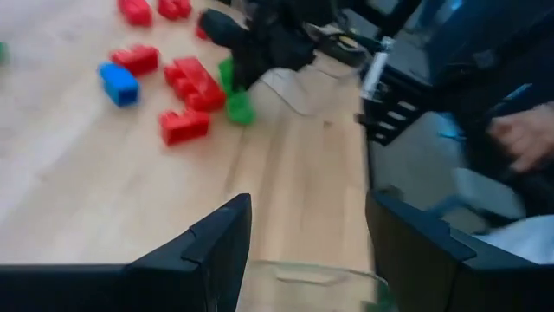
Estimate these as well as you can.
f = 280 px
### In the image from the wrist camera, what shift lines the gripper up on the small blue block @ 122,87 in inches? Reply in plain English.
Needs 8.5 inches left and 0.7 inches up to point at the small blue block @ 122,87.

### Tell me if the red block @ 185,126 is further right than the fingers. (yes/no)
No

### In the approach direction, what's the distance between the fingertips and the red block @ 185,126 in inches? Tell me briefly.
10.8 inches more.

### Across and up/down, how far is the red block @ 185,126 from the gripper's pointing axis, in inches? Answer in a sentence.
To line the gripper up with the red block @ 185,126 in its own frame, it should move 5.4 inches left and 1.3 inches down.

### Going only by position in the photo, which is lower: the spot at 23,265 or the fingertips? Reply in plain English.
In the photo, the spot at 23,265 appears lower than the fingertips.

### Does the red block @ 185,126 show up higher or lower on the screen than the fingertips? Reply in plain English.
The red block @ 185,126 is higher in the frame.

